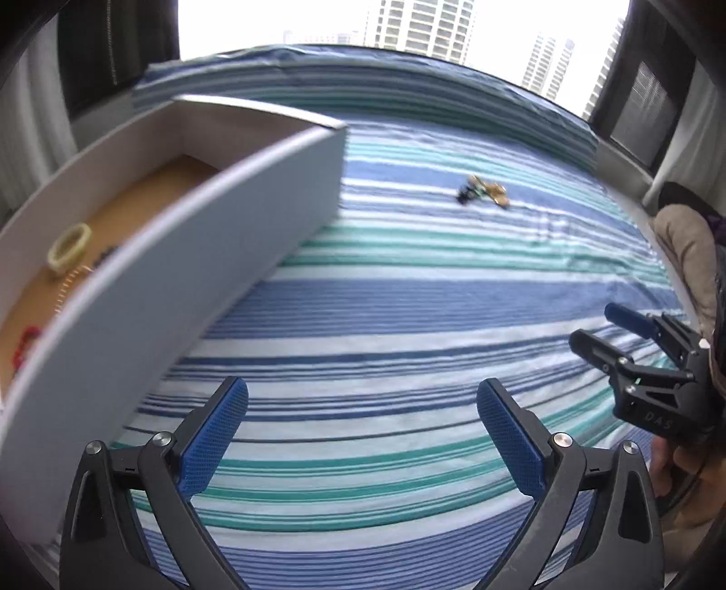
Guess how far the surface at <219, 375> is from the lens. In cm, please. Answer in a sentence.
In this image, the depth of the surface at <219, 375> is roughly 17.4 cm.

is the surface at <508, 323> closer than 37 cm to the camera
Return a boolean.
True

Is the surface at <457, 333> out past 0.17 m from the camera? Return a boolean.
True

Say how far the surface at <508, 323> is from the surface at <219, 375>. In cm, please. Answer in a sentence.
The segment joining the surface at <508, 323> and the surface at <219, 375> has a length of 24.0 cm.

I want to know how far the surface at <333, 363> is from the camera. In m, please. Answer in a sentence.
Seen from the camera, the surface at <333, 363> lies at a depth of 0.191 m.

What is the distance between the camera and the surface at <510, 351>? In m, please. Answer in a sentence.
Relative to the camera, the surface at <510, 351> sits at a depth of 0.208 m.

